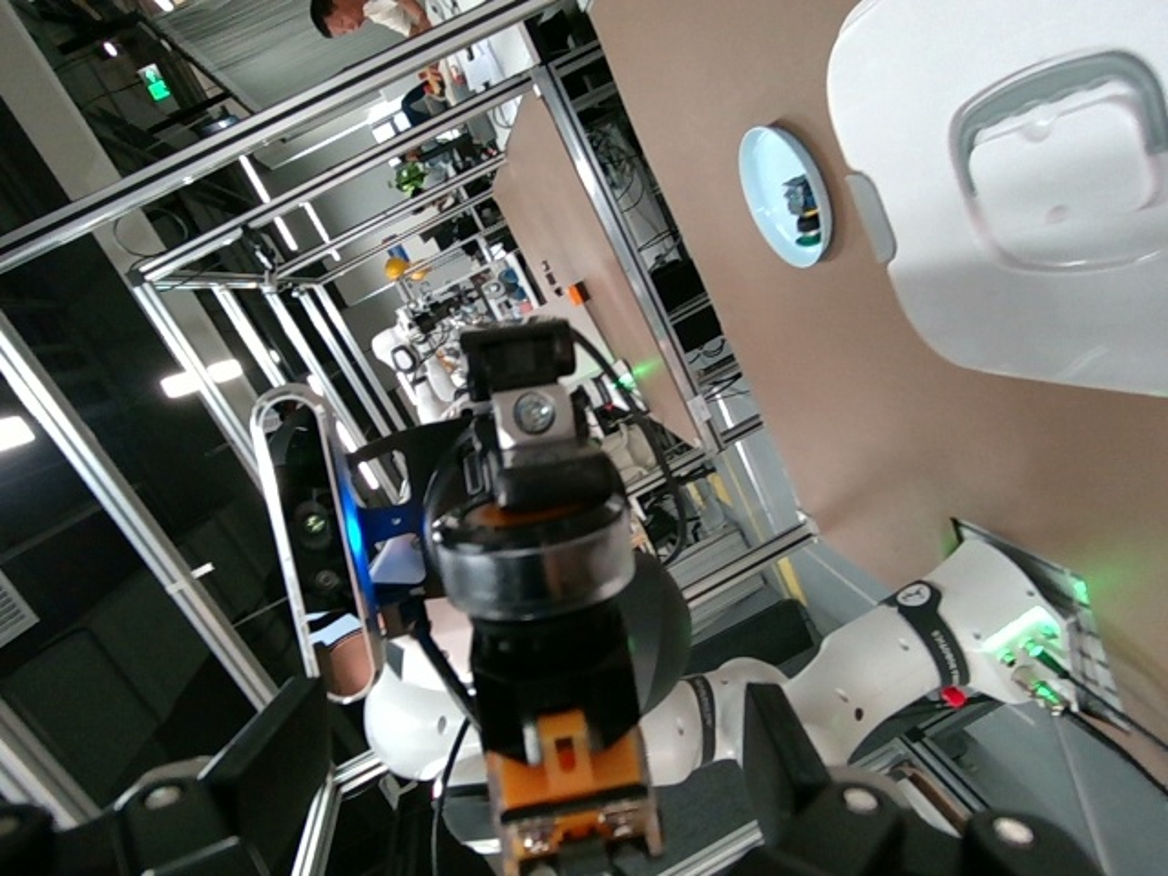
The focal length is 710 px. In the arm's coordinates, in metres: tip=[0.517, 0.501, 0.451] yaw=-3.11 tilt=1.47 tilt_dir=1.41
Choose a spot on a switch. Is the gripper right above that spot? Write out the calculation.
Switch: pixel (555, 778)
Where the gripper would land: right of the image
Error right in the image ≈ 0.012 m (measured in the arm's xy plane; from this camera angle, the point appears left of the landing spot)
Error up in the image ≈ 0.016 m
Image right, in the arm's axes = (cos(yaw), sin(yaw)) = (cos(-3.11), sin(-3.11)) = (-1.000, -0.032)
Image up, in the arm's axes = (-sin(yaw), cos(yaw)) = (0.032, -1.000)
Move = error right · image right + error up · image up = 0.012 · (-1.000, -0.032) + 0.016 · (0.032, -1.000) = (-0.011, -0.016) m
Target = tip + move = (0.517, 0.501) + (-0.011, -0.016) = (0.506, 0.485) m
Length of the move = √((-0.011)² + (-0.016)²) = 0.019 m
Lined up (within 0.02 m)? 0.019 < 0.02, so yes
